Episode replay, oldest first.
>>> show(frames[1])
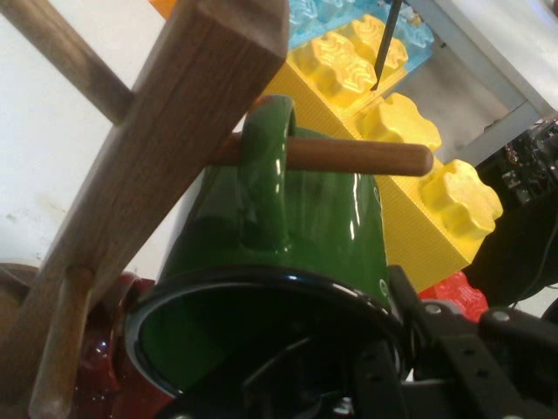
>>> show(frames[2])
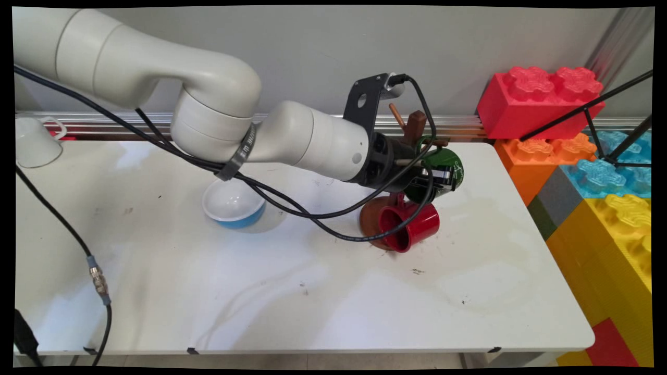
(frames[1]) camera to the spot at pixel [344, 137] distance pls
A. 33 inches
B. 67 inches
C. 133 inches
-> A. 33 inches
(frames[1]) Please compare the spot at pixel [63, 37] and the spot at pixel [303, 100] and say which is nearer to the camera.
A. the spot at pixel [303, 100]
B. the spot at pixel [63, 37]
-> B. the spot at pixel [63, 37]
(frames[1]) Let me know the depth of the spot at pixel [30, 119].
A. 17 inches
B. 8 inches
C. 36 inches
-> A. 17 inches
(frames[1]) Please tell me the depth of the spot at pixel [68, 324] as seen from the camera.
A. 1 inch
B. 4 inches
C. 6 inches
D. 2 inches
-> C. 6 inches
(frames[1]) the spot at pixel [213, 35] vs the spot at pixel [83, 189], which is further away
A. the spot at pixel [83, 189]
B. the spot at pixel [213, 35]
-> A. the spot at pixel [83, 189]
